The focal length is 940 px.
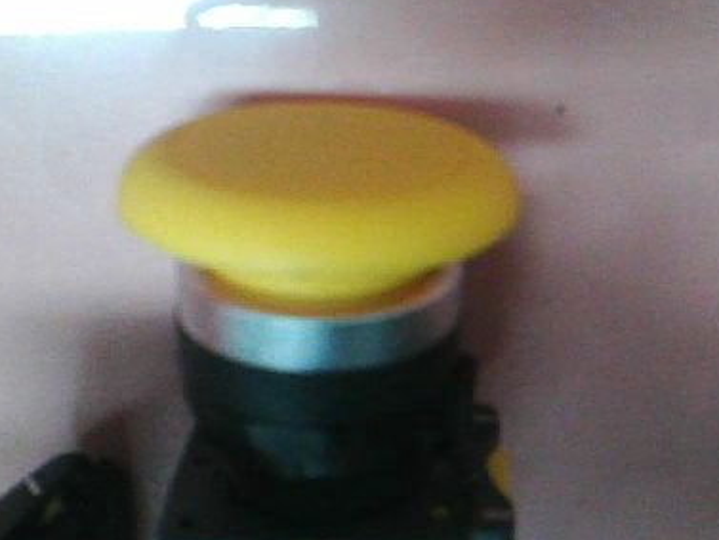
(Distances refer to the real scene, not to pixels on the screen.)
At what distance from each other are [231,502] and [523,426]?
0.045m

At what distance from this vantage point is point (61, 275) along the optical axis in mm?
121

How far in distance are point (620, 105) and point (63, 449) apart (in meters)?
0.086

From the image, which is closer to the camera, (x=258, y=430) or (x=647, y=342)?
(x=258, y=430)

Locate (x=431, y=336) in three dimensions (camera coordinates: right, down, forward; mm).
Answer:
(7, 7, 91)

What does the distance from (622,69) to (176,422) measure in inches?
2.88

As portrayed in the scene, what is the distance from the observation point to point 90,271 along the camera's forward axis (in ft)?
0.397

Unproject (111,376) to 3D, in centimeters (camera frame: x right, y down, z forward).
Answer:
(-3.3, 1.4, 12.6)

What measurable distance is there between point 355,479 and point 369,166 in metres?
0.032

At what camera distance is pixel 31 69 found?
0.370 ft

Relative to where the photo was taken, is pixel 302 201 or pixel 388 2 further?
pixel 388 2

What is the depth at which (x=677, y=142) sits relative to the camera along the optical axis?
114mm

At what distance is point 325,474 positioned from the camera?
0.309 feet

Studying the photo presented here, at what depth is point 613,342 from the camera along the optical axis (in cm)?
12.3

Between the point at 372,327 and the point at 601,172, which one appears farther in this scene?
the point at 601,172

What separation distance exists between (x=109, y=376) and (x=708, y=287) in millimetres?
79

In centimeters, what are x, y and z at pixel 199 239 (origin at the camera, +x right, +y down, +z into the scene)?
(-1.4, -0.3, 8.4)

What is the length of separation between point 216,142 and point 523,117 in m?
0.040

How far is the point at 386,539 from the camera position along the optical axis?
0.316 ft

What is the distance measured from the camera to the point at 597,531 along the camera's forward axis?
13.2 centimetres

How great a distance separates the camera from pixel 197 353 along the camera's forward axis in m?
0.092
